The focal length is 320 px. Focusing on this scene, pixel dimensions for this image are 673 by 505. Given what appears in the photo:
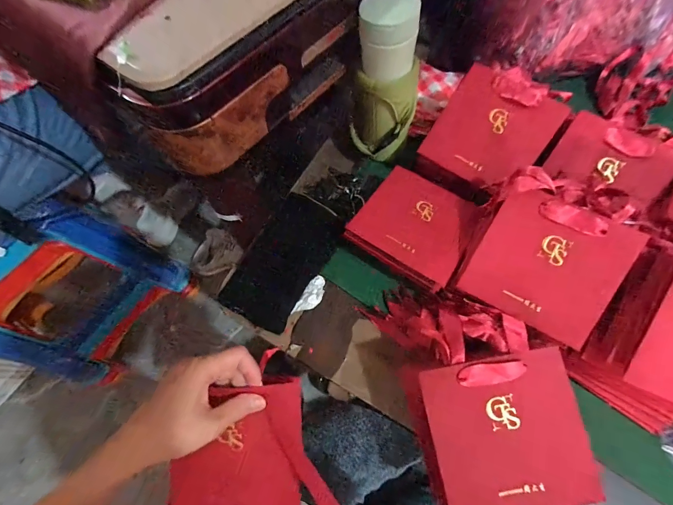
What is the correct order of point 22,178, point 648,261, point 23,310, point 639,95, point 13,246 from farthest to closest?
point 23,310 > point 639,95 > point 13,246 > point 22,178 > point 648,261

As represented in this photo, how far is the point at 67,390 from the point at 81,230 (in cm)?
63.4

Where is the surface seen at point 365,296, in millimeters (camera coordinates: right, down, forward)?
(41, 62, 452)

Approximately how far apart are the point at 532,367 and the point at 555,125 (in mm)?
304

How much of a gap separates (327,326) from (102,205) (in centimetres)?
98.9

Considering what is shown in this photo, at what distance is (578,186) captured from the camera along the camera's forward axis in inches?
16.17

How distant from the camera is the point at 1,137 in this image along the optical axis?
41.5 cm

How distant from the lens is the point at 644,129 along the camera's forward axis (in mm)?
430

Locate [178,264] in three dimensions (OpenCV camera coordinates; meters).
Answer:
(-0.418, 0.033, 0.863)

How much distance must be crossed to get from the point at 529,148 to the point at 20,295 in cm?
84.7

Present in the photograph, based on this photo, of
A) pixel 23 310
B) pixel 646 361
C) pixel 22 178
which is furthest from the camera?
pixel 23 310

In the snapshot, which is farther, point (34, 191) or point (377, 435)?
point (34, 191)

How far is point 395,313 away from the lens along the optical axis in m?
0.43

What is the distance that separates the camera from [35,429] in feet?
2.92

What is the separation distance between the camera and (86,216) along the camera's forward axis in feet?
1.94

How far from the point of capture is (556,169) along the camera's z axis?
462 mm

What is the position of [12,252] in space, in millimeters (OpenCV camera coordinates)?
(-507, 1, 510)

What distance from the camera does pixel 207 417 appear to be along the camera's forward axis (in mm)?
292

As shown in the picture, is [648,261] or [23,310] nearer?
[648,261]

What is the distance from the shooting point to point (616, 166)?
1.388ft

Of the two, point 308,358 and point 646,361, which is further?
point 308,358

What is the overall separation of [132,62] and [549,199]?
1.407ft

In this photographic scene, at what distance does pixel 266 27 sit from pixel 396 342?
0.38 m
